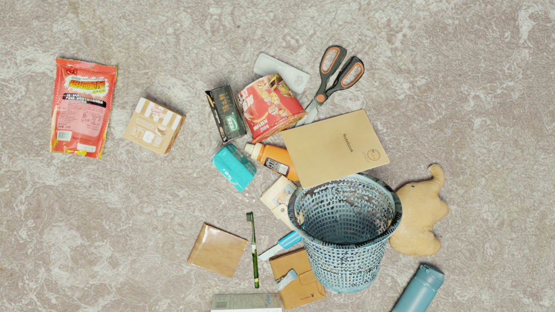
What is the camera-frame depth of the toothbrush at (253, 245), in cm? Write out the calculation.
Edge pixels: (249, 212), (258, 288)
Physical size across the line of sight: about 18.2 cm
Size in the image = sqrt((258 - 249)^2 + (288 - 212)^2) = 77 px
Focal length: about 400 px
Distance = focal length * physical size / size in the image = 400 * 18.2 / 77 = 94.5 cm
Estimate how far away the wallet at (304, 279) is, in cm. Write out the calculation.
Edge pixels: (288, 251), (306, 304)
Physical size across the line of sight: about 13.2 cm
Size in the image = sqrt((306 - 288)^2 + (304 - 251)^2) = 56 px
Distance = focal length * physical size / size in the image = 400 * 13.2 / 56 = 94.3 cm
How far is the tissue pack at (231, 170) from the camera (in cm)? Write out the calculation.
Edge pixels: (218, 150), (250, 182)
Physical size across the line of sight: about 9.6 cm
Size in the image = sqrt((250 - 218)^2 + (182 - 150)^2) = 45 px
Distance = focal length * physical size / size in the image = 400 * 9.6 / 45 = 85.3 cm
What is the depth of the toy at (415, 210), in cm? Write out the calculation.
Edge pixels: (429, 165), (416, 256)
Physical size across the line of sight: about 21.7 cm
Size in the image = sqrt((429 - 416)^2 + (256 - 165)^2) = 92 px
Distance = focal length * physical size / size in the image = 400 * 21.7 / 92 = 94.3 cm
